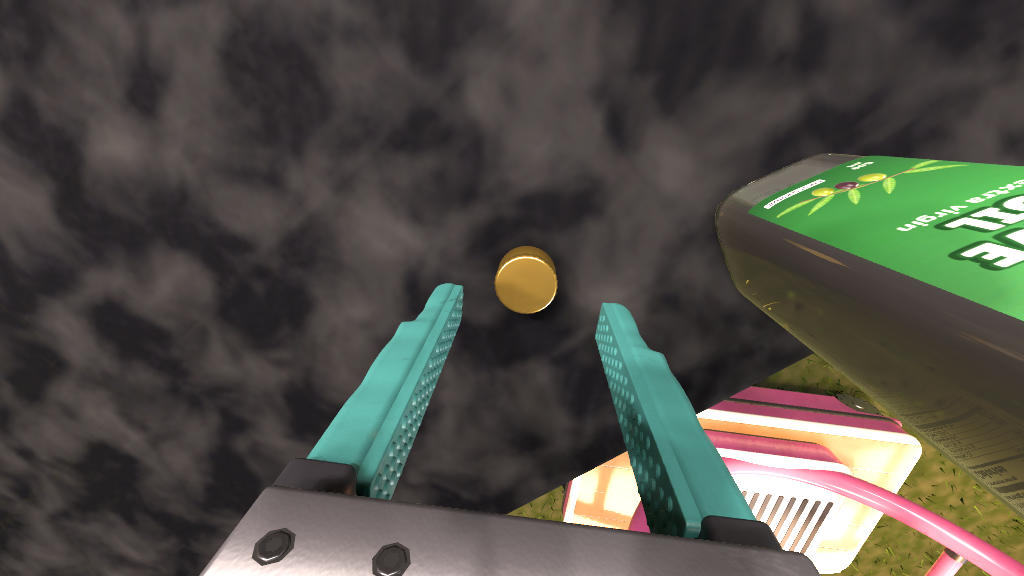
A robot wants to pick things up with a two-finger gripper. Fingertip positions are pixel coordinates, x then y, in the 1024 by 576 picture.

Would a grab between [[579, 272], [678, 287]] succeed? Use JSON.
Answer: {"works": false, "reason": "misses"}

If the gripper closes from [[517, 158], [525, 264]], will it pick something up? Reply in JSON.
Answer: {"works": false, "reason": "finger_hits_object"}

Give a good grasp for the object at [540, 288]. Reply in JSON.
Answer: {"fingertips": [[476, 269], [575, 277]]}

